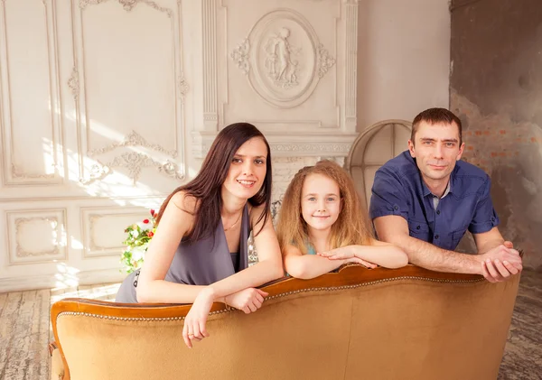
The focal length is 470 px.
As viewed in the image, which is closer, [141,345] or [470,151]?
[141,345]

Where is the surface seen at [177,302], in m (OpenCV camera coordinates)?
(-0.29, 0.35, 1.44)

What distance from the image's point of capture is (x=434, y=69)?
6289mm

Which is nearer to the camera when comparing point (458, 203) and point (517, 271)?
point (517, 271)

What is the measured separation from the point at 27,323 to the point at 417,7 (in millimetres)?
5722

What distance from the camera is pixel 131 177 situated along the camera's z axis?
504 cm

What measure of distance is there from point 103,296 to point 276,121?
2.63 meters

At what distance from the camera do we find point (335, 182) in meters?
1.97

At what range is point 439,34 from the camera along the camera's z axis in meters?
6.30

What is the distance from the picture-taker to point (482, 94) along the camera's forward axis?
5.84m

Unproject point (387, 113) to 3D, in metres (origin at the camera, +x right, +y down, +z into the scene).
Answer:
(1.51, -1.00, 6.11)

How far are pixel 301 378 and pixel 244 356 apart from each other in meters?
0.24

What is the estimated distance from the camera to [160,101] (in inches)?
200

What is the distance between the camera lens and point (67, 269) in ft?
16.0

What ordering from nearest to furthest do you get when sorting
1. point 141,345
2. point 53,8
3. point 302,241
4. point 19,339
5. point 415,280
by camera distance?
point 141,345 < point 415,280 < point 302,241 < point 19,339 < point 53,8

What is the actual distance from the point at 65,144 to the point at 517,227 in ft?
16.5

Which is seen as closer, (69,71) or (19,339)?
(19,339)

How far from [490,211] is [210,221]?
4.82ft

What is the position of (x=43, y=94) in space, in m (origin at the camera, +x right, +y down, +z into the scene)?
(-2.25, -0.95, 4.65)

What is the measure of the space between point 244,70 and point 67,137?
78.6 inches

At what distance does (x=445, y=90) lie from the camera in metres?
6.37

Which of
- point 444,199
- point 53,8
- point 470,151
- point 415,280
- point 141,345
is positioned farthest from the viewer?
point 470,151

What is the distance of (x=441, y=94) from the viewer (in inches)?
250
